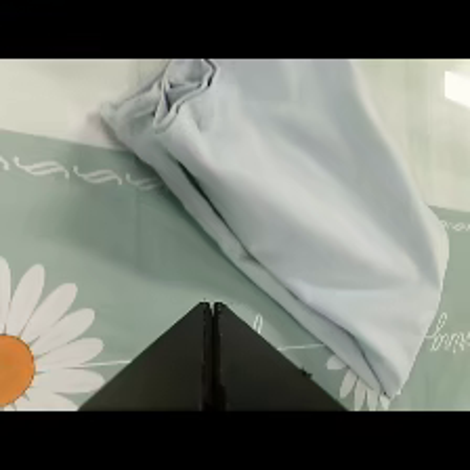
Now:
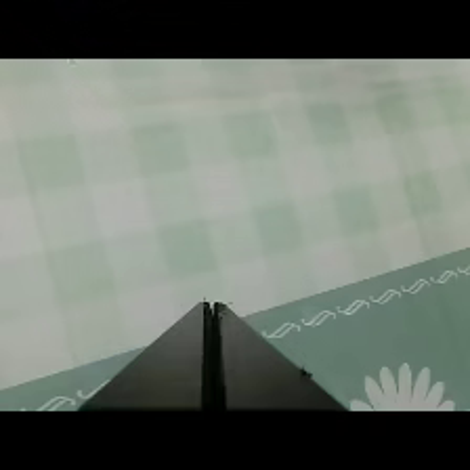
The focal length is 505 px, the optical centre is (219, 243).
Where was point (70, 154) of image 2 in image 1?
out of view
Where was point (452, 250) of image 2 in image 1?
[433, 203]
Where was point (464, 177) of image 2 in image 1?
[451, 152]
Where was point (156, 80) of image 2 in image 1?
out of view
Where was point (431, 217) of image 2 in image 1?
[423, 169]
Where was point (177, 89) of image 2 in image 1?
out of view
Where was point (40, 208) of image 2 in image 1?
out of view
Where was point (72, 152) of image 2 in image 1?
out of view
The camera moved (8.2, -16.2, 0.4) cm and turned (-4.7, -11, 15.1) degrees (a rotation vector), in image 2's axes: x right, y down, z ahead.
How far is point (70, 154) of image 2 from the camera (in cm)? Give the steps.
In image 1: out of view, so can't triangulate
Estimated depth ≈ 35.5 cm
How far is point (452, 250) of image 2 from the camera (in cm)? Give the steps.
In image 1: (433, 203)
Lens distortion: small
Corrected for the turn = (433, 203) rotated by (4.7, 11, -15.1) degrees = (536, 79)
Disparity in y = 79 - 250 = -171 px
Pixels from centre = 79 - 243 = -164 px
Depth = (focal length · move down - pixels from centre · move ahead) / disparity = (505 · (-16.2) - (-164) · 0.4) / (-171) = (-8181 - (-65.6)) / (-171) = -8115.4 / (-171) = 47.5 cm
